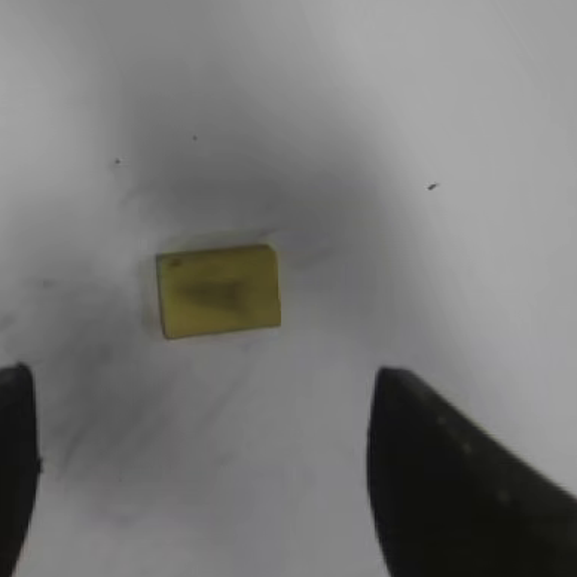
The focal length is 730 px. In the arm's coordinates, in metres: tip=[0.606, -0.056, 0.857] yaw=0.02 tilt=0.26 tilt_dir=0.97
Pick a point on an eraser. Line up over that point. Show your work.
Eraser: pixel (219, 292)
Going straight down, the gripper lands at: (154, 301)
Error right in the image ≈ 0.017 m
Error up in the image ≈ 0.003 m
Image right, in the arm's axes = (cos(yaw), sin(yaw)) = (cos(0.02), sin(0.02)) = (1.000, 0.020)
Image up, in the arm's axes = (-sin(yaw), cos(yaw)) = (-0.020, 1.000)
Move = error right · image right + error up · image up = 0.017 · (1.000, 0.020) + 0.003 · (-0.020, 1.000) = (0.017, 0.003) m
Target = tip + move = (0.606, -0.056) + (0.017, 0.003) = (0.623, -0.053) m
Distance to move = √(0.017² + 0.003²) = 0.017 m
Lined up before the move (within 0.02 m)? 0.017 < 0.02, so yes
